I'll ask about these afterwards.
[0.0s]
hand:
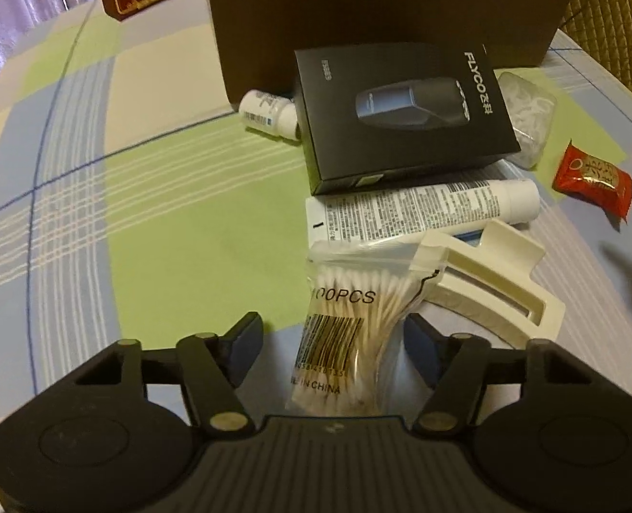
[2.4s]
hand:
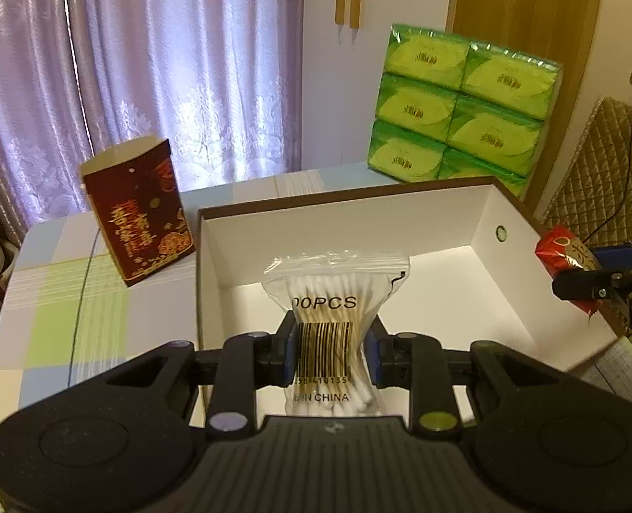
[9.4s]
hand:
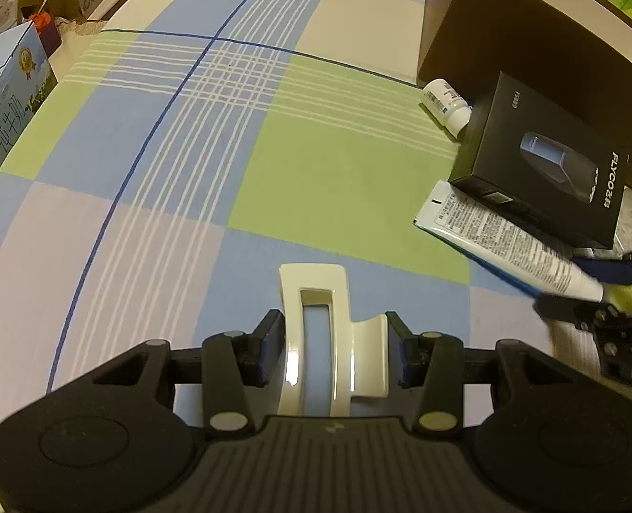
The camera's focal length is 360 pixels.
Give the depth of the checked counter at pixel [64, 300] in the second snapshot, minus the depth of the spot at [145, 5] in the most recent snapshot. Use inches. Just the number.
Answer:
4.3
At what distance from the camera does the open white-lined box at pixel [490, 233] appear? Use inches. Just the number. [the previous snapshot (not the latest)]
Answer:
16.5
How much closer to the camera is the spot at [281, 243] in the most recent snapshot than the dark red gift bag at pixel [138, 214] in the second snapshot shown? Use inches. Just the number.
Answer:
6.0
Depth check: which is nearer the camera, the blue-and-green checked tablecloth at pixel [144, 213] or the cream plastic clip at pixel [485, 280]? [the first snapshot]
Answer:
cream plastic clip
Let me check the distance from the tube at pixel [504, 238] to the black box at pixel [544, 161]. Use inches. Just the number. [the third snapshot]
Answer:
2.3
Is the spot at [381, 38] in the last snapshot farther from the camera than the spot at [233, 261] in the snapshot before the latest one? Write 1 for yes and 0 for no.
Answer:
0
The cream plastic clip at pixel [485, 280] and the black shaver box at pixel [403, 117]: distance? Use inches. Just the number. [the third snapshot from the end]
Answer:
3.9
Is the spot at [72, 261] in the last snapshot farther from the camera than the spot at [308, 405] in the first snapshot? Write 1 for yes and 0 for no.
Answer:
1
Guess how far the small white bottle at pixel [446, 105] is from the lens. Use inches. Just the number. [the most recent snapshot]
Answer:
9.6
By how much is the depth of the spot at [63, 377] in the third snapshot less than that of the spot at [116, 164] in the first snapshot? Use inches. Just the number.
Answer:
3.4
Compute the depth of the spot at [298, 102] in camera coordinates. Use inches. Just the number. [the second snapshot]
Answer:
51.5
